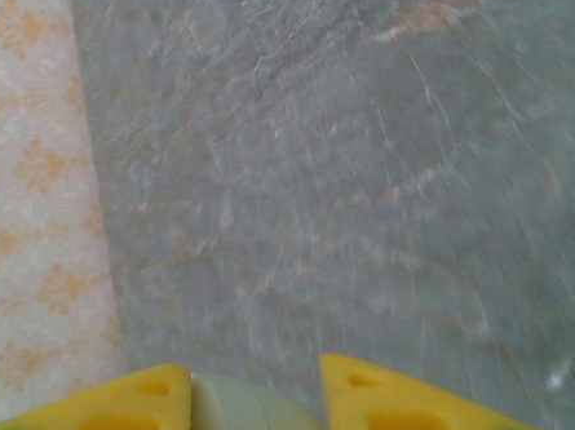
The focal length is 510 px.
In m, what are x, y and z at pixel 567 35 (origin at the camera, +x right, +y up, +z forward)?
(0.070, 0.045, 0.126)

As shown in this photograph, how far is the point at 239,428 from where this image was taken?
3.87 inches

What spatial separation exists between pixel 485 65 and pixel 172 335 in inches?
12.68

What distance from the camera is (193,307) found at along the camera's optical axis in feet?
1.160

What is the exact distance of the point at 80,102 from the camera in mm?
536

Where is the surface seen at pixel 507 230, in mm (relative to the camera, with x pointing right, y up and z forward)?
(65, -4, 152)

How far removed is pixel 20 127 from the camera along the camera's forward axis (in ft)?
1.652

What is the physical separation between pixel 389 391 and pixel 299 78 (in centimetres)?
15.6

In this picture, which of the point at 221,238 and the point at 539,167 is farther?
the point at 221,238

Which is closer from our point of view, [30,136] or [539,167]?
[539,167]

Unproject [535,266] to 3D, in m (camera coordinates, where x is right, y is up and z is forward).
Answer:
(0.070, -0.015, 0.148)

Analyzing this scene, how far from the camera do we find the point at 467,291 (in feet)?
0.552

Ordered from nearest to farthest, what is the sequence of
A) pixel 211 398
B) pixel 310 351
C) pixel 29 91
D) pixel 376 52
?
1. pixel 211 398
2. pixel 376 52
3. pixel 310 351
4. pixel 29 91

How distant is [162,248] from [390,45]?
0.257 m

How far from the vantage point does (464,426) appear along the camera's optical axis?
7.0 cm

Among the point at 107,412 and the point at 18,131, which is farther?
the point at 18,131

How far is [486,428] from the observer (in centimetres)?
6.8

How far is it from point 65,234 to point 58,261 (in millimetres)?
32

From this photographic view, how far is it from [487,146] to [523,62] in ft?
0.084

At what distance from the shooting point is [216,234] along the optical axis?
0.300 meters

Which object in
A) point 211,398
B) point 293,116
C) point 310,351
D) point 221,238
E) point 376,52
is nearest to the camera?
point 211,398

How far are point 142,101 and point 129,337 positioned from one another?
0.849 feet

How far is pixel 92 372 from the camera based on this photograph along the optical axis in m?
0.606
